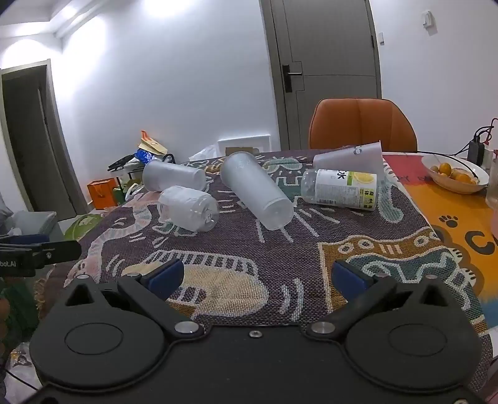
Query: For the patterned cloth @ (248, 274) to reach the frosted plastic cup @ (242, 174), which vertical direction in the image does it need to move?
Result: Up
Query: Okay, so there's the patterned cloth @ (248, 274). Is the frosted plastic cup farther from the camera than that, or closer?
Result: Farther
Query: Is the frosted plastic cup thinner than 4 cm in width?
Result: No
